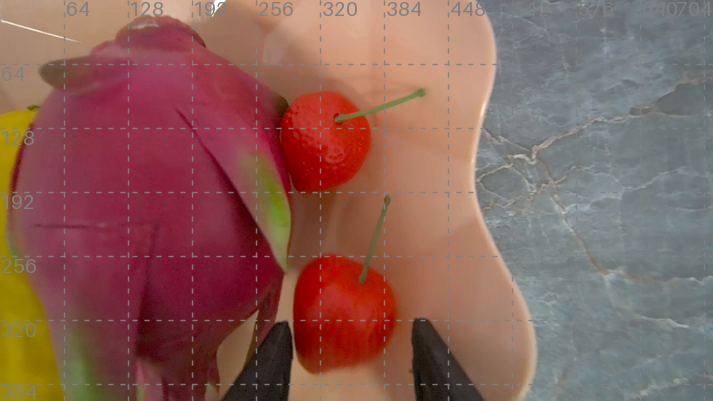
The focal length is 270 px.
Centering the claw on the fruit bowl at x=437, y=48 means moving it 3.3 centimetres to the right and 8.4 centimetres up.
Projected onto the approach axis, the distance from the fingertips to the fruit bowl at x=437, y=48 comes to 3.9 centimetres.
